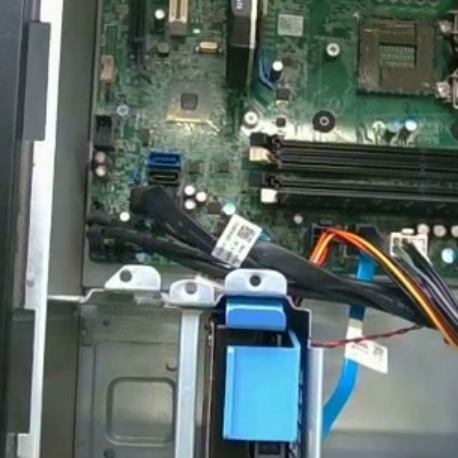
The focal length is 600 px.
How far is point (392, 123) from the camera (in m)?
0.311
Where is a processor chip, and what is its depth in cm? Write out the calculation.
Pixel: (398, 66)
Edges: (359, 56), (434, 56)
Size in pixels = 434 - 359 = 75 px
Actual size: about 4.1 cm
Depth = focal length * actual size / size in pixels = 600 * 4.1 / 75 = 32.8 cm
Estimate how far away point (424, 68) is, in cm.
31.6
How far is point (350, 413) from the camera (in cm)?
32.7
